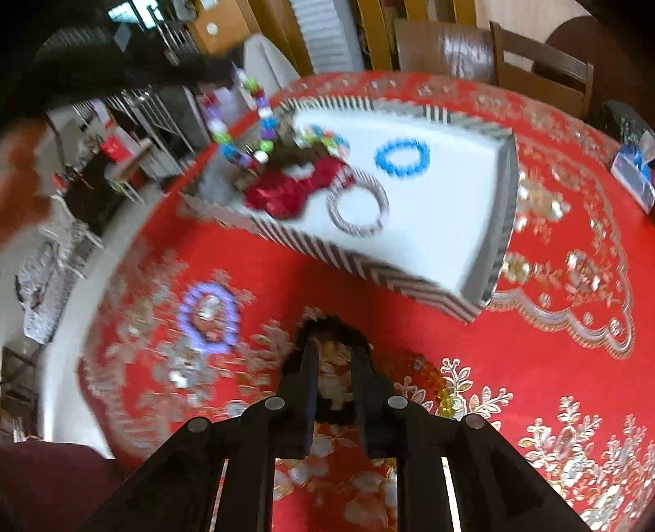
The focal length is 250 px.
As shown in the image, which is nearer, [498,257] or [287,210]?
[498,257]

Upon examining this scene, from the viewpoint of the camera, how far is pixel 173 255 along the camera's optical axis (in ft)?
0.829

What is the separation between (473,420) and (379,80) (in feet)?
1.856

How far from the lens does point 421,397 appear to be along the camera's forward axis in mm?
140

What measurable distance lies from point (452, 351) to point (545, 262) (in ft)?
0.390

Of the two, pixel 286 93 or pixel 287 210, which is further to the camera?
pixel 286 93

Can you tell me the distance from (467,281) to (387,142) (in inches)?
7.47

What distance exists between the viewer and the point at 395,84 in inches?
13.84

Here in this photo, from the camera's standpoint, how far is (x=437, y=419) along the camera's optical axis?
0.229ft

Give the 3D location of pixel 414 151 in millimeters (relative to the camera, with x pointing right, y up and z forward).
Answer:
(92, 152, 235)

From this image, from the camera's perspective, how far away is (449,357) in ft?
0.480

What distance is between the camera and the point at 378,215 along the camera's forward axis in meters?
0.204

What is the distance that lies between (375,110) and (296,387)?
32.7 cm

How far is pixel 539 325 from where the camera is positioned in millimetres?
136

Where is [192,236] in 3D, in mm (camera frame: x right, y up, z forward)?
(-160, 63, 258)

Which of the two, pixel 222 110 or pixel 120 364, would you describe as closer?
pixel 120 364

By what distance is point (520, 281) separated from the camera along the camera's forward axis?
0.505ft
